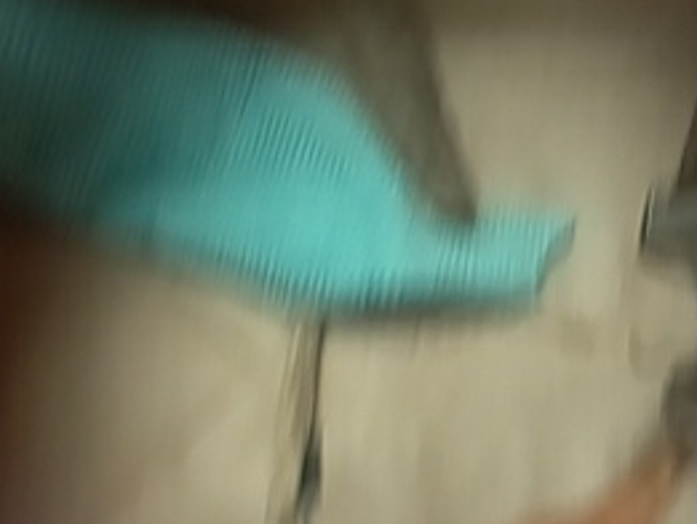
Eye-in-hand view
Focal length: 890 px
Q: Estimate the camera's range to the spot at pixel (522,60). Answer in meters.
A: 0.229 meters
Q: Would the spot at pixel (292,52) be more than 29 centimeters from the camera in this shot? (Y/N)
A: N
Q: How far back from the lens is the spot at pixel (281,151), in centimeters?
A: 20.9 centimeters
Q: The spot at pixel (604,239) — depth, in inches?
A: 8.5 inches
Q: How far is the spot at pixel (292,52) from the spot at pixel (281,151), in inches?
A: 1.1 inches
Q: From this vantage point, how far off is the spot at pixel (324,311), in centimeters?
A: 21.3 centimeters
